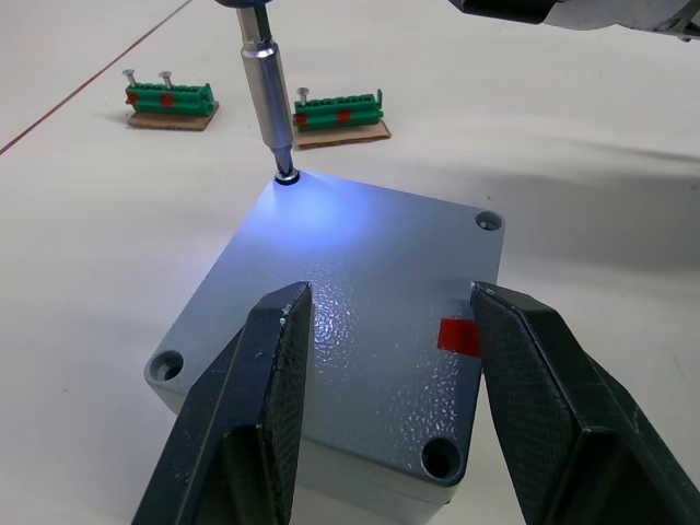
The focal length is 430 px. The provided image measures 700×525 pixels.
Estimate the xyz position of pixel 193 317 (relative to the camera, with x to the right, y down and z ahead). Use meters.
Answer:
(-0.038, 0.014, 0.103)

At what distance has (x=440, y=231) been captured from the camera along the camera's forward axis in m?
0.121

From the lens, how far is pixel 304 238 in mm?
119

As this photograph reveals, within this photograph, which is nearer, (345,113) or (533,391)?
(533,391)

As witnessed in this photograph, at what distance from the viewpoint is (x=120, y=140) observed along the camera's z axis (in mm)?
234

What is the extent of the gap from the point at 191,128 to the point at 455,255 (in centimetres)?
18.1

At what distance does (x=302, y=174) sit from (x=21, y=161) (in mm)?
184

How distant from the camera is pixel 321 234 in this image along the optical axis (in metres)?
0.120

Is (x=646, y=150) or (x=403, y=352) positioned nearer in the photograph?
(x=403, y=352)

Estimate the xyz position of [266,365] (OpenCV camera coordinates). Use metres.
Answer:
(-0.013, 0.016, 0.065)

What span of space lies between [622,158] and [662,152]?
0.079 feet

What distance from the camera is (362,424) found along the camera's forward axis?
87 millimetres

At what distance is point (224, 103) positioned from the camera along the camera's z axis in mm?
254

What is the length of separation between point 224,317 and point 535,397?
0.229 ft

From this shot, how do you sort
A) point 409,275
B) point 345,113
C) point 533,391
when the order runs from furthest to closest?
point 345,113 > point 409,275 > point 533,391

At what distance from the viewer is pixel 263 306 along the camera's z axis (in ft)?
0.259

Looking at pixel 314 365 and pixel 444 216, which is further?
pixel 444 216

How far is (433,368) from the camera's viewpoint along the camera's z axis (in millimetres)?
95

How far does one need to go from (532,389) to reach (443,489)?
0.029 m

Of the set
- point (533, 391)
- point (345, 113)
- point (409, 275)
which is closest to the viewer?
point (533, 391)

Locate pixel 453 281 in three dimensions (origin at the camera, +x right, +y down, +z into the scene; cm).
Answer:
(2.5, 0.5, 11.0)

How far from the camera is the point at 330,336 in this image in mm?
100

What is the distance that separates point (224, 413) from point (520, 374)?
0.156 ft
